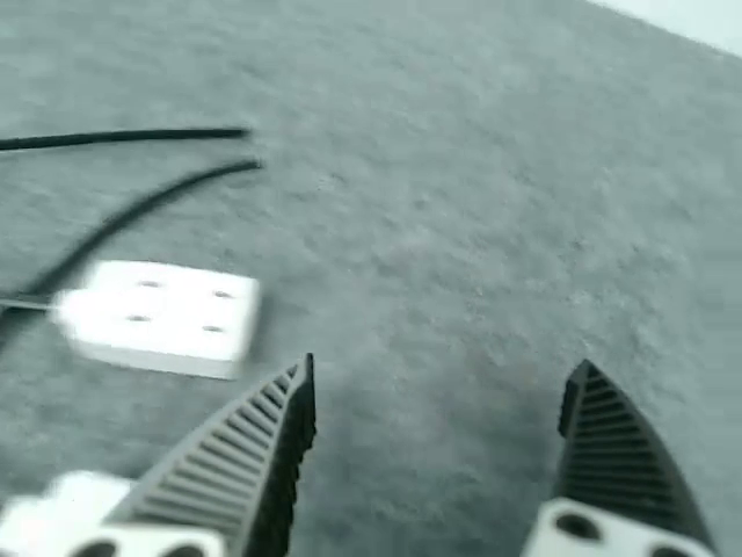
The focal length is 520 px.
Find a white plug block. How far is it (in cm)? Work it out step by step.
Position in the image: (140, 313)
Edge pixels: (147, 368), (161, 263)
Span in the image = √((161 - 147)² + (368 - 263)²) = 106 px
True span ≈ 3.3 cm
Distance = focal length · true span / span in the image = 520 · 3.3 / 106 = 16.2 cm
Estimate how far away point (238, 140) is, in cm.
22.8
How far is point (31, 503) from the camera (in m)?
0.120
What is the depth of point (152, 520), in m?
0.076
